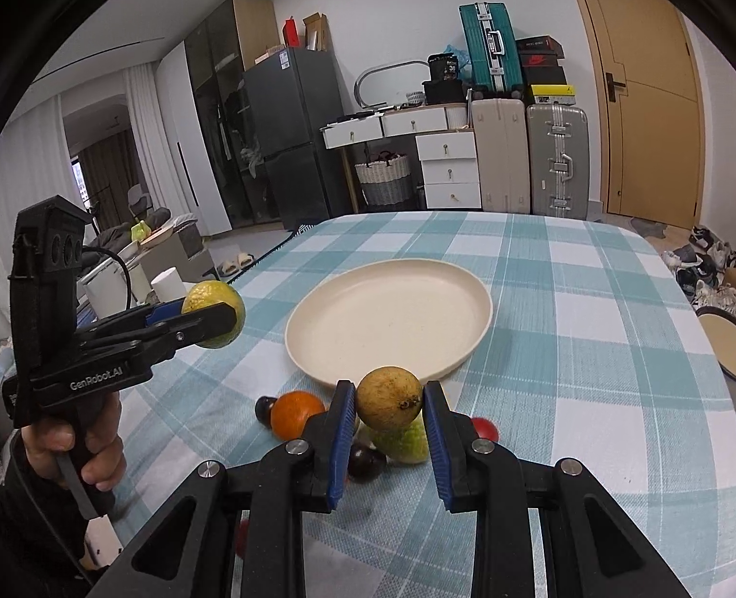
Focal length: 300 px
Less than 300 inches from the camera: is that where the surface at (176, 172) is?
yes
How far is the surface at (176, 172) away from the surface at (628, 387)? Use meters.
4.100 meters or so.
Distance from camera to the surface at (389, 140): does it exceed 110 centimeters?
yes
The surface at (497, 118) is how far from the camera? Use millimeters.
I'd estimate 1398 millimeters.
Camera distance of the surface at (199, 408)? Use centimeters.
About 26.3 centimeters.
